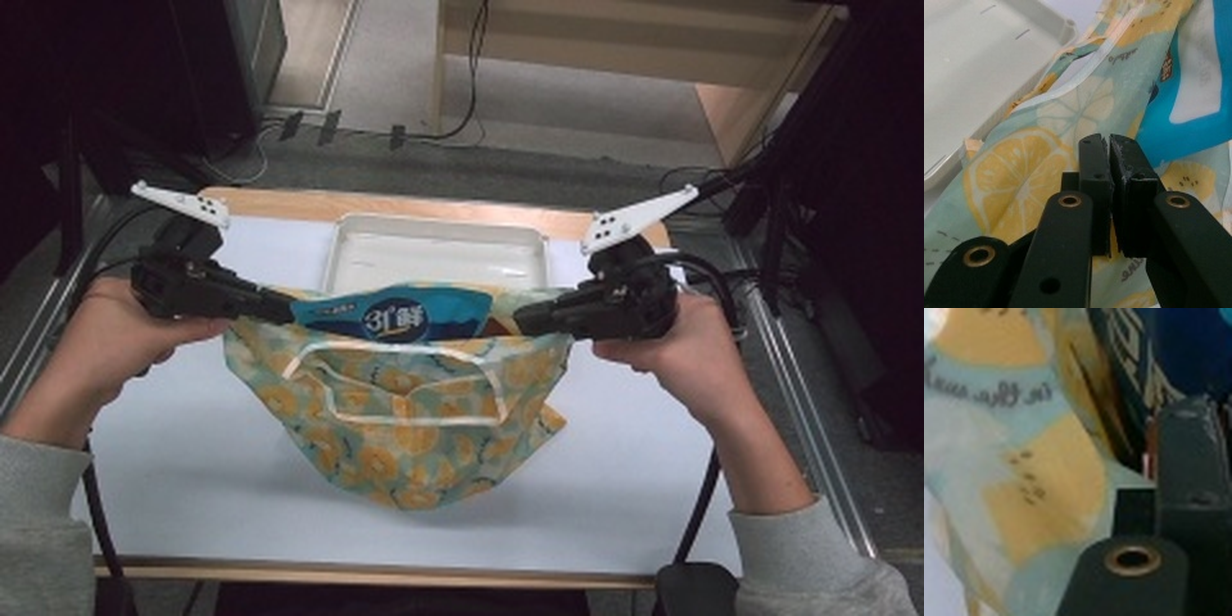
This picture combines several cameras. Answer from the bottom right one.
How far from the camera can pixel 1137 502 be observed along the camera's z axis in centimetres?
9.6

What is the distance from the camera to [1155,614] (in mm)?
65

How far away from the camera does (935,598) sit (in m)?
0.378

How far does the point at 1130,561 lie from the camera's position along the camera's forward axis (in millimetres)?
76
